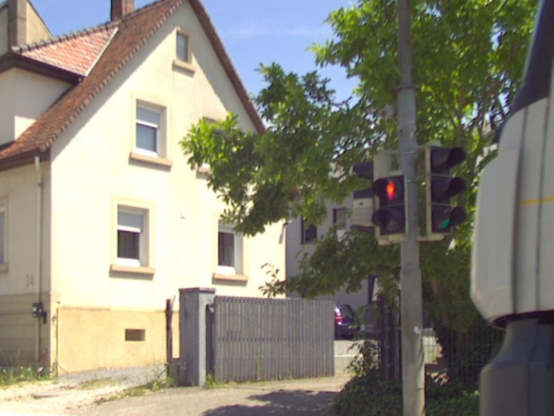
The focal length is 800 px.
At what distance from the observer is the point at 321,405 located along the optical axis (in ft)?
39.1

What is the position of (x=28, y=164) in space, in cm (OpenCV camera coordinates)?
(-565, -99, 1794)

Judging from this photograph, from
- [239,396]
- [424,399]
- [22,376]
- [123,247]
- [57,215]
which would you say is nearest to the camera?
[424,399]

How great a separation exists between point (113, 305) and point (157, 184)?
10.9ft

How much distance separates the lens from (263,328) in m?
15.7

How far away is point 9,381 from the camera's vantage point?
16.7 m

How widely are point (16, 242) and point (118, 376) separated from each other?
399 cm

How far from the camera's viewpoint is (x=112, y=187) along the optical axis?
19.1 meters

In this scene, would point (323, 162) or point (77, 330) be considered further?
point (77, 330)

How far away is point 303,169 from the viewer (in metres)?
8.79

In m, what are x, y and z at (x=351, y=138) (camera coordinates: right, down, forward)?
(0.80, -0.73, 9.10)

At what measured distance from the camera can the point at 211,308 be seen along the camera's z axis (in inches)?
581

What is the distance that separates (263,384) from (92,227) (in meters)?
5.78

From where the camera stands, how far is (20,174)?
18496 millimetres

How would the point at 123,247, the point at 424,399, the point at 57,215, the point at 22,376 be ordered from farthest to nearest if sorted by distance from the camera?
the point at 123,247, the point at 57,215, the point at 22,376, the point at 424,399

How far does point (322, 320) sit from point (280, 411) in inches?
221

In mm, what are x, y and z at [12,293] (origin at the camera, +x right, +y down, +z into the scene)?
(-6270, 1913, 18299)

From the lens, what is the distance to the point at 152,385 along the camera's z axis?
14.9 m

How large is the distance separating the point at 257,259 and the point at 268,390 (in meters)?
8.70

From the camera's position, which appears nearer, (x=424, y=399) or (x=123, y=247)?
(x=424, y=399)

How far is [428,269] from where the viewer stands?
30.6 feet

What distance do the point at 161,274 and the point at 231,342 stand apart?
5525 mm

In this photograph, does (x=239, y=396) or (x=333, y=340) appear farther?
(x=333, y=340)
